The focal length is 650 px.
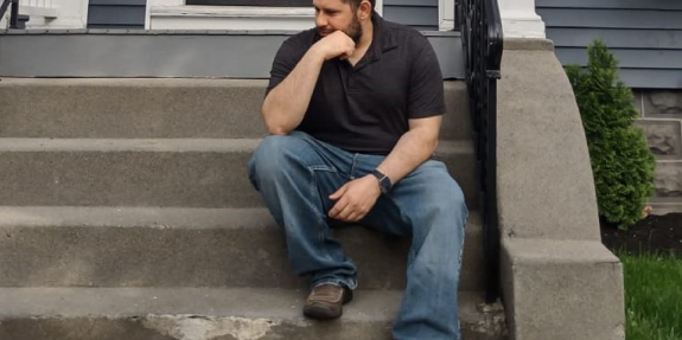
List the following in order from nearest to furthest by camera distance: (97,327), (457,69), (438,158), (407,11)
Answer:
(97,327)
(438,158)
(457,69)
(407,11)

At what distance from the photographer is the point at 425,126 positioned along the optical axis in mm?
2056

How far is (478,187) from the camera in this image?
2376 millimetres

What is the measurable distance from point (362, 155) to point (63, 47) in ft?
5.87

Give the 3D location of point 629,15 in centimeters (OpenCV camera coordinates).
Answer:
(185, -99, 420)

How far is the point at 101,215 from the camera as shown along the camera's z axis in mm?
2286

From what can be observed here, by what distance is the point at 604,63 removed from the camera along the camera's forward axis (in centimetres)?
395

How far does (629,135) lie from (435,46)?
5.23ft

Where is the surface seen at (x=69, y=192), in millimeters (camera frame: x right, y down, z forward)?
(-1030, 86, 2441)

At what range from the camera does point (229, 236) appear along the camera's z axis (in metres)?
2.18

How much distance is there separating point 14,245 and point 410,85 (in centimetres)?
143

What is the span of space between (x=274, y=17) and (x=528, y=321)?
2756 mm

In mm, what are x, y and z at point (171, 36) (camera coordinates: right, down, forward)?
(-805, -635, 3076)

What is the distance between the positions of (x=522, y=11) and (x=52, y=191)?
2.42 metres

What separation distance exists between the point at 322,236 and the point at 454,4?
2029mm

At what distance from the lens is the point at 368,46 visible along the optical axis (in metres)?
2.17

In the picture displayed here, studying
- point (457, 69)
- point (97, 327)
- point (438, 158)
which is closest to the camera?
point (97, 327)

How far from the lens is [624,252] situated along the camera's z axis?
3.39 metres

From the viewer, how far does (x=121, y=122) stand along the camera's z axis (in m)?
2.77

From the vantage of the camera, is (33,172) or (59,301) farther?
(33,172)

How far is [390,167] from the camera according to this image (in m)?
1.92

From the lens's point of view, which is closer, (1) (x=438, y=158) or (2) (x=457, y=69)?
(1) (x=438, y=158)
